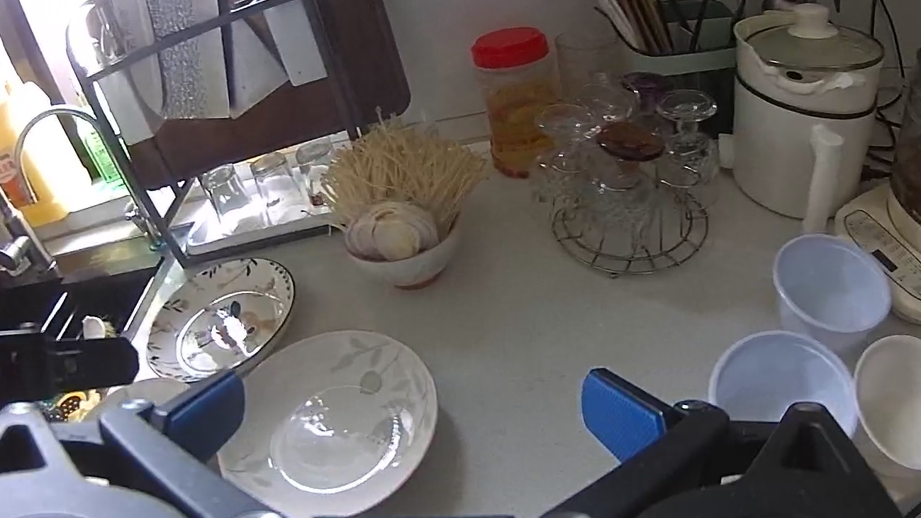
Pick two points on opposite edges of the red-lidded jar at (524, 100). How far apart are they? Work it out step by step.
Actual span ≈ 9.0 cm
Opposite edges: (486, 108), (558, 94)
Span in pixels = √((558 - 486)² + (108 - 94)²) = 73 px
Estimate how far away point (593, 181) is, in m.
0.450
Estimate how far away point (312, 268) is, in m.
0.605
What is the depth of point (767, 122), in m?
0.433
